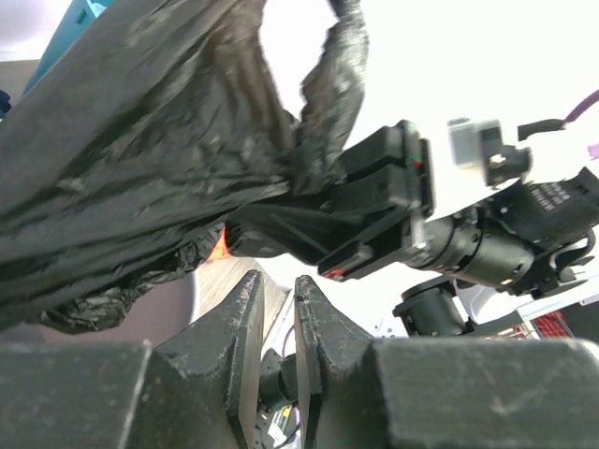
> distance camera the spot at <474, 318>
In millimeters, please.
508 millimeters.
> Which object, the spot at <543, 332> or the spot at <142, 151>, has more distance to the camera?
The spot at <543, 332>.
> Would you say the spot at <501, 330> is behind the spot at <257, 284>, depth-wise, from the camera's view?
Yep.
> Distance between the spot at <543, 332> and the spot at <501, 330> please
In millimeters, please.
637 millimeters.
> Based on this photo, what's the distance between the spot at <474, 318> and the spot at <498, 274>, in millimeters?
263 millimeters.
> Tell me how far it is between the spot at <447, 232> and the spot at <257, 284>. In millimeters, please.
164 millimeters.
